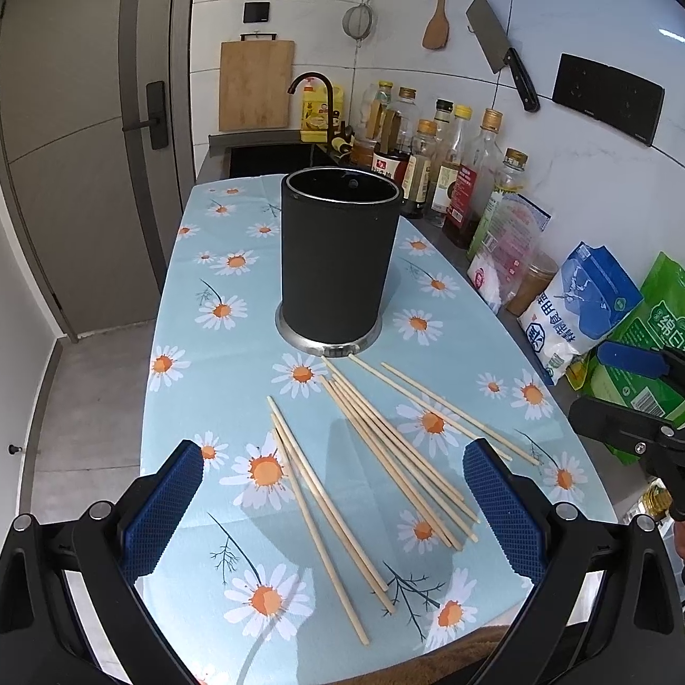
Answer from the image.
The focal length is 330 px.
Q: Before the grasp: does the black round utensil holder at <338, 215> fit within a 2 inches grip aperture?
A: No.
